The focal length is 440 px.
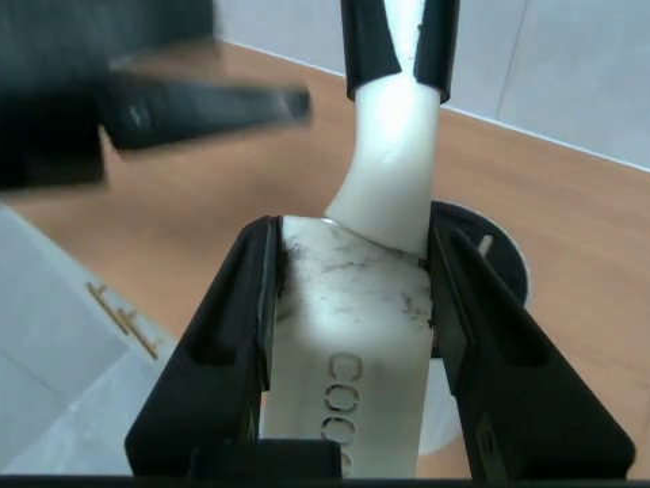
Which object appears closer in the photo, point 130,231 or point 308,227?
point 308,227

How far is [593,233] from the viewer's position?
62.0 cm

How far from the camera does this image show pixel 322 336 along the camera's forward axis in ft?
0.439

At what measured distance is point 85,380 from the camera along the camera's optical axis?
1270 millimetres

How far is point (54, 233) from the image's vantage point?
718 millimetres

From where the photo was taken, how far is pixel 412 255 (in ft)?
0.473

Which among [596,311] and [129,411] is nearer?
[596,311]

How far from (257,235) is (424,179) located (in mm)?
58

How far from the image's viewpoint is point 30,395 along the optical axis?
1146mm

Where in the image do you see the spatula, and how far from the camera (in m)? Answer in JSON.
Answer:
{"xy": [389, 161], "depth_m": 0.143}

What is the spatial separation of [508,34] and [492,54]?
40 mm

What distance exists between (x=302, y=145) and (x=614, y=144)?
19.97 inches

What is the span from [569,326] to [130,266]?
0.598 m

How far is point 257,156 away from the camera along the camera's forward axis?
819 mm

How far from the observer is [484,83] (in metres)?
0.724

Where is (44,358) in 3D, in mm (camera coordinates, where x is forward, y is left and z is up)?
(1132, 738, -301)

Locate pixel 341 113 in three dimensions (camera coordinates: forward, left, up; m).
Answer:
(0.878, -0.033, 0.261)

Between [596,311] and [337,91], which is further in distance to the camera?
[337,91]
